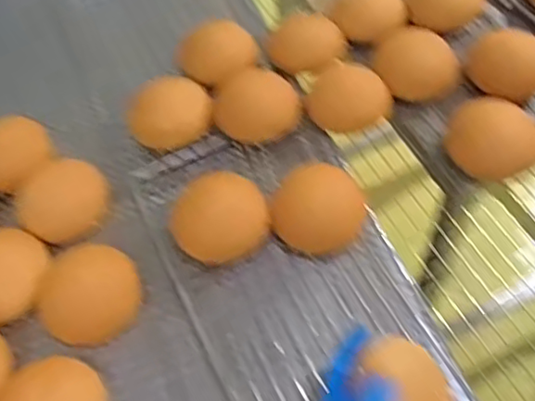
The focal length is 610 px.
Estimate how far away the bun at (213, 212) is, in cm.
65.1
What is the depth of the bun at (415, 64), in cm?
75.5
